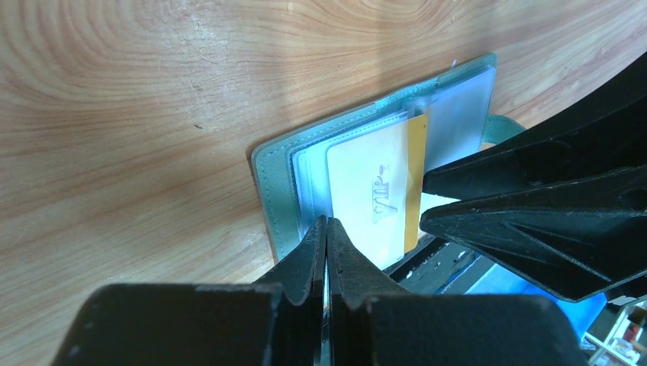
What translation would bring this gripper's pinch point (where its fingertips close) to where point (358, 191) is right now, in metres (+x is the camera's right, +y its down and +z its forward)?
(0.015, -0.015, 0.004)

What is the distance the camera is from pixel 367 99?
0.144 metres

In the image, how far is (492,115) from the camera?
0.212m

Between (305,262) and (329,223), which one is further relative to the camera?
(329,223)

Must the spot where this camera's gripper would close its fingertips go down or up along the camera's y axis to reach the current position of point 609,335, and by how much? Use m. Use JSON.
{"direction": "down", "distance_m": 1.653}

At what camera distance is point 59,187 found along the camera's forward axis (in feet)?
0.283

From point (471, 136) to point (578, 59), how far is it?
0.571 ft

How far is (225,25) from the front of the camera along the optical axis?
3.72 inches

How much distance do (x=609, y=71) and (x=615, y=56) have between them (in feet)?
0.055

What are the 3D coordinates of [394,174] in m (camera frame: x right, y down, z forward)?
(0.032, -0.006, 0.163)

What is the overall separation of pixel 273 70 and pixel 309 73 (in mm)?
15

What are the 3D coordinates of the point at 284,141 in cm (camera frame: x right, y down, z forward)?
(-1.7, -1.7, 12.4)

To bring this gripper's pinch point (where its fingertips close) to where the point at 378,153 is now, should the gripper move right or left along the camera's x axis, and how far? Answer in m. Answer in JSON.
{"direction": "right", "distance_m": 0.023}

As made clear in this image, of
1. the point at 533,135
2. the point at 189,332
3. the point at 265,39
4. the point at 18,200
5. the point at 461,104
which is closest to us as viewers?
the point at 189,332

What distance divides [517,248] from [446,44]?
0.105m

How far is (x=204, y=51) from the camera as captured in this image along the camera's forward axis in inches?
3.70

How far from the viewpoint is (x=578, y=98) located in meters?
0.333

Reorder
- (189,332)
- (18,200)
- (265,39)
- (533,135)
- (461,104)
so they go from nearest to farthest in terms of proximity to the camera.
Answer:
(189,332), (18,200), (265,39), (533,135), (461,104)

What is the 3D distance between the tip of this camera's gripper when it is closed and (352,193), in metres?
0.019

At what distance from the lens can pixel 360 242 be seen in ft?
0.561

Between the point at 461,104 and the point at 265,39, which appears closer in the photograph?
the point at 265,39

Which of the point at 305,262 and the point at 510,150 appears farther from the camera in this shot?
the point at 510,150

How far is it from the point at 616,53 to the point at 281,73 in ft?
1.360

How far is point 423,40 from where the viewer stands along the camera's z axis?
15.0 cm

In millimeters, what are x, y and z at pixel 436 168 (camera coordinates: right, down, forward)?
(61, -10, 188)

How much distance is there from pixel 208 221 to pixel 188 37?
62mm

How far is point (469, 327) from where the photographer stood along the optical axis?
3.2 centimetres
